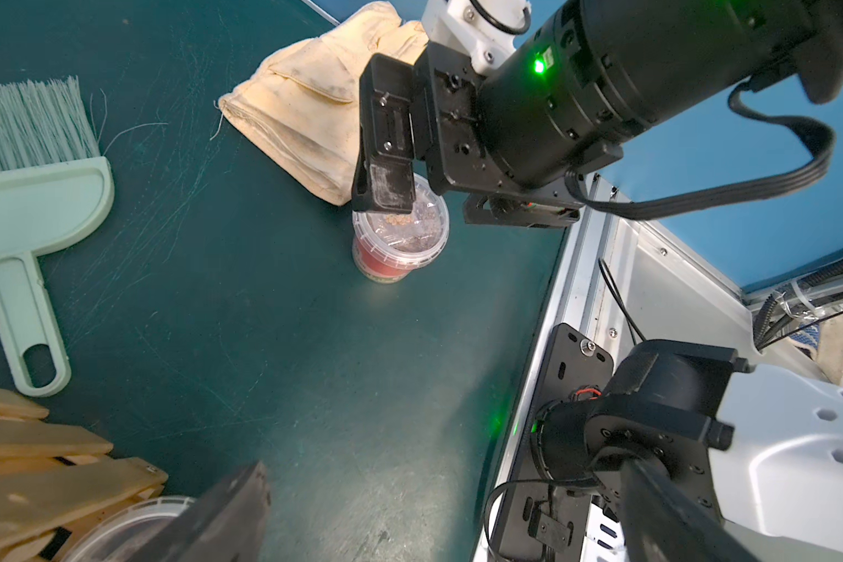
To line up with the mint-green plastic brush at pixel (15, 169), the gripper must shift left.
To line up with the beige woven cloth at pixel (293, 106), the gripper must shift left.
In the gripper's frame, the mint-green plastic brush at pixel (15, 169)'s up/down displacement from the approach line is 3.3 centimeters up.
Depth-wise, along the approach, the beige woven cloth at pixel (293, 106) lies in front of the fingers by 27.0 centimeters.
Measured from the camera, the mint-green plastic brush at pixel (15, 169) is 22.9 centimeters away.
